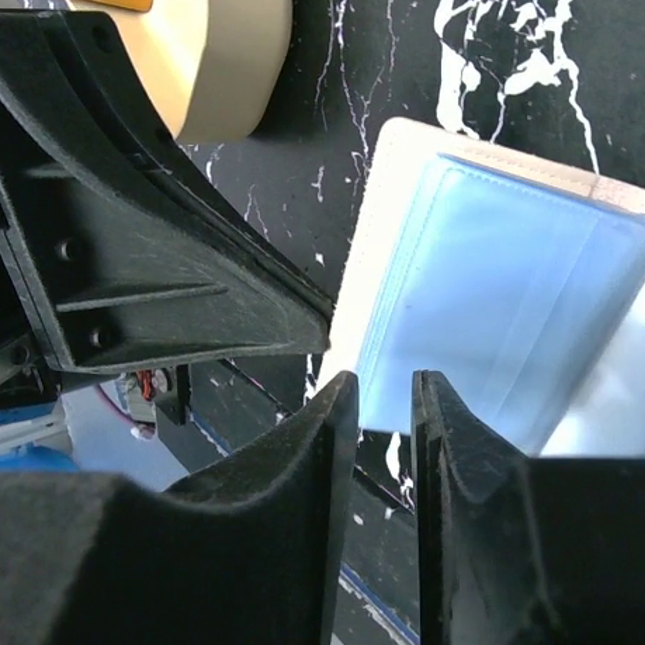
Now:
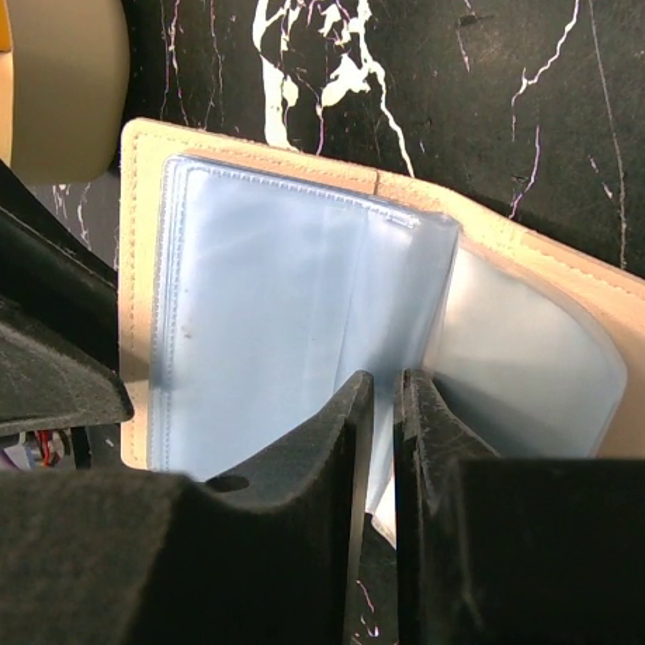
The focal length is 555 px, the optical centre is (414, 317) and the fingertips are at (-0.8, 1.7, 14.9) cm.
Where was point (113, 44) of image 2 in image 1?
[283, 18]
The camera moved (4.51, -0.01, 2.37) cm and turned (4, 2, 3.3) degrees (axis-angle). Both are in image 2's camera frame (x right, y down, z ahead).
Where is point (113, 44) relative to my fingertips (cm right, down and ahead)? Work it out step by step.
Match in image 1: (283, 18)
Lens distortion: small
Without the rotation = (283, 18) rotated by (-4, -2, -3.3) degrees = (252, 72)
Shift in x = 252 - 113 = 139 px
Pixels from centre = 252 - 414 = -162 px
Depth = (focal length · move right - pixels from centre · move ahead) / shift = (555 · 4.51 - (-162) · 2.37) / 139 = (2503.05 - (-383.94)) / 139 = 2886.99 / 139 = 20.8 cm
Right of the camera ≈ -11.5 cm
Down from the camera ≈ -10.3 cm
From the fingertips = (right, down, depth) - fingertips = (-11.5, -10.3, 20.8) - (-0.8, 1.7, 14.9) = (-10.7, -12.0, 5.9) cm
Is that point where the fingertips would close? no
